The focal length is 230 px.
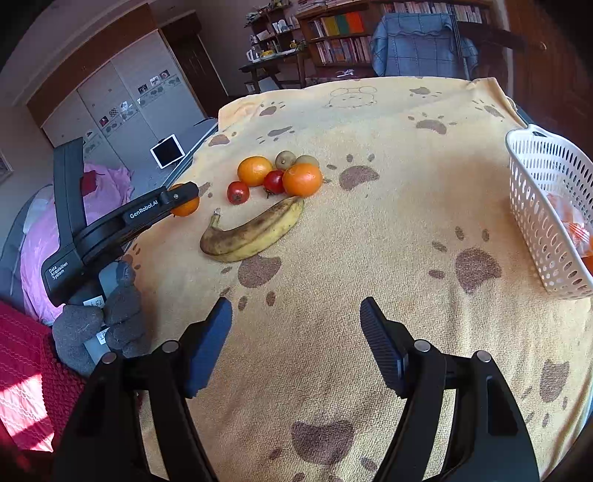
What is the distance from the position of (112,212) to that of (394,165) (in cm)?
26.9

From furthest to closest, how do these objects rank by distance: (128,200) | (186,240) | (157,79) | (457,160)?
(157,79), (128,200), (186,240), (457,160)

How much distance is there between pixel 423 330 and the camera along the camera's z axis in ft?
0.430

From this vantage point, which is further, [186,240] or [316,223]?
[186,240]

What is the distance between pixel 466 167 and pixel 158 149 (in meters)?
1.559

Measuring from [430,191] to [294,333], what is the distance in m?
0.182

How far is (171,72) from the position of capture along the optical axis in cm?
235.7

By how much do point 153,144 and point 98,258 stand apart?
376.3 cm

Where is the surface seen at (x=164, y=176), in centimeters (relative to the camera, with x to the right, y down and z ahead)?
(-91.4, -47.0, 137.7)

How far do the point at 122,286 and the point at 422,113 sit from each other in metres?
0.422

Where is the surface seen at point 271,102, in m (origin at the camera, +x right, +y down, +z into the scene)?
(-0.052, -0.324, 0.452)

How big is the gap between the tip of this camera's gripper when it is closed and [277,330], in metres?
0.052

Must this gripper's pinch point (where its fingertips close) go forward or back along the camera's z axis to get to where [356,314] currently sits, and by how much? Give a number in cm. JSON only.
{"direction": "forward", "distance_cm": 2.6}

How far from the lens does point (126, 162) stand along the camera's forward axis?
2.701 meters

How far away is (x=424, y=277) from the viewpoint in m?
0.152

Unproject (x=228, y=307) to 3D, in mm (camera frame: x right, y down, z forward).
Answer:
(-34, 34, 113)

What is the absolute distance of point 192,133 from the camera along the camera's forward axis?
188.5cm

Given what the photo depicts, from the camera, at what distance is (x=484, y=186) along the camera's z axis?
17.1 centimetres

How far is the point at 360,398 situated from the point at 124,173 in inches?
100.72

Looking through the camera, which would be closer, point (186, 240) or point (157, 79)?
point (186, 240)

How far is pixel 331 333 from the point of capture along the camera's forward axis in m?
0.153

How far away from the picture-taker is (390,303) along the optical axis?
0.152 m

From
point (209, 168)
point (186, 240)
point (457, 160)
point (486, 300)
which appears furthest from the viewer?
point (209, 168)

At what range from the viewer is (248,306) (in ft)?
0.621

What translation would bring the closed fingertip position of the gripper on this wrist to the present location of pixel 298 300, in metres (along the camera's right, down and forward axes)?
(0.002, 0.009, 0.048)

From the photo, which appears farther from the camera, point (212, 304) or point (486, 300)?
point (212, 304)

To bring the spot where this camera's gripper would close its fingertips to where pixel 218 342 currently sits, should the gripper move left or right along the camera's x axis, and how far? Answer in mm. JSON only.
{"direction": "left", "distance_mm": 36}
